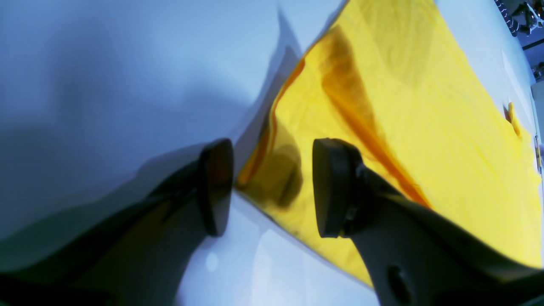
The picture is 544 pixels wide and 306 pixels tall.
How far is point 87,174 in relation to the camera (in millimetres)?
92

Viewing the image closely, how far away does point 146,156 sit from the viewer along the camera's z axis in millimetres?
106

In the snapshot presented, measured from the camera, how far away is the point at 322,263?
0.462 feet

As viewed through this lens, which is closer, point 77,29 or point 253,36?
point 77,29

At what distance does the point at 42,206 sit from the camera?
8.3 cm

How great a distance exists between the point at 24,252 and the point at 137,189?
0.128 ft

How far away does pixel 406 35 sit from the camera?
270mm

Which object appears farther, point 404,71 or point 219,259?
point 404,71

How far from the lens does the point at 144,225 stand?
6.1 centimetres

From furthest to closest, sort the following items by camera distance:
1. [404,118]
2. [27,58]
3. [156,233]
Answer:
[404,118] > [27,58] > [156,233]

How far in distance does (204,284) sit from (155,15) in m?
0.14

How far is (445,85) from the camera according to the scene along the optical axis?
0.973 feet

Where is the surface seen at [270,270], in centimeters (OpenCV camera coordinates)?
(-0.3, 6.2, 12.4)

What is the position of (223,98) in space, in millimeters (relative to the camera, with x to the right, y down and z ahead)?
(-30, -32, 132)

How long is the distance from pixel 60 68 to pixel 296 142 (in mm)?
120

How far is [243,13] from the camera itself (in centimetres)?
15.3

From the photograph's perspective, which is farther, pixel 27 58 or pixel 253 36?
pixel 253 36

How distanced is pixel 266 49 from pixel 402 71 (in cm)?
16.7

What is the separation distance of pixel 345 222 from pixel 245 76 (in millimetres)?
103

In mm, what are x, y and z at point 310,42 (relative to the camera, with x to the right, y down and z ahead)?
(26, -88, 180)

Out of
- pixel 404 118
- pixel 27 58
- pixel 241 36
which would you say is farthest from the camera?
pixel 404 118

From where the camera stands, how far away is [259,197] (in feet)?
0.42

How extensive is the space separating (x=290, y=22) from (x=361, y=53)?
0.08 meters
